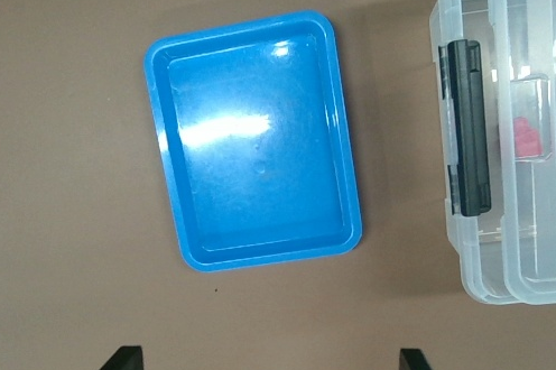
The width of the blue tray is 26.2 cm.
The 3D distance between the black latch at (460, 58) and the blue tray at (248, 104) comes to 29.9 cm.
Between the blue tray and the black latch at (460, 58), the one lying at greater depth is the blue tray.
